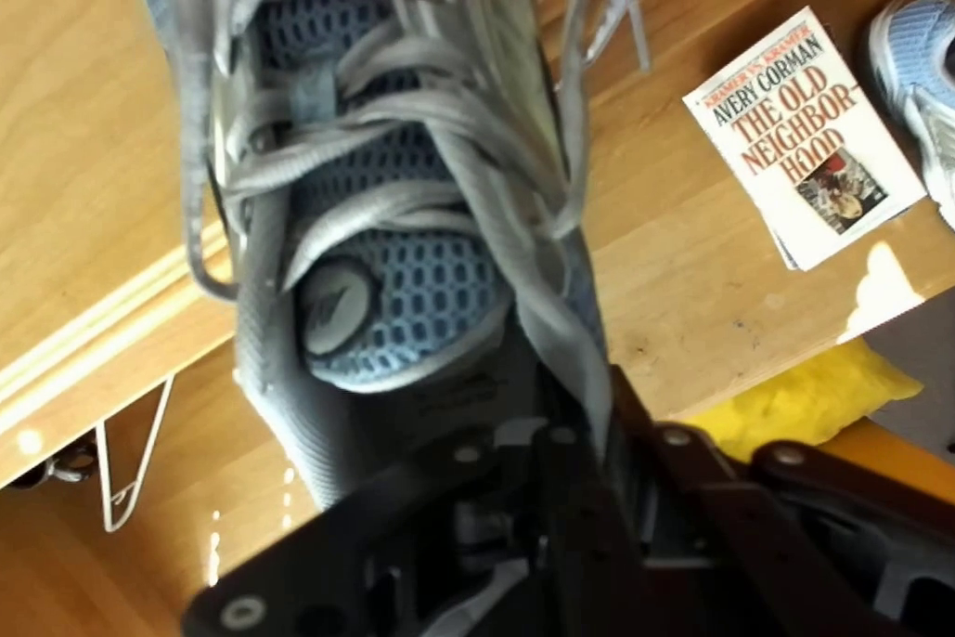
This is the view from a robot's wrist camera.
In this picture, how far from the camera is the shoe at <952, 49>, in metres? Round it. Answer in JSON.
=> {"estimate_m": 0.50}
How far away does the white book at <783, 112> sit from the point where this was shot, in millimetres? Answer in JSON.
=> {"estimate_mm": 537}
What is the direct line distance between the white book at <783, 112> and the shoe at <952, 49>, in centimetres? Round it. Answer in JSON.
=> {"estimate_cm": 12}
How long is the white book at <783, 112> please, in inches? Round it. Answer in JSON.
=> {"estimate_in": 7}
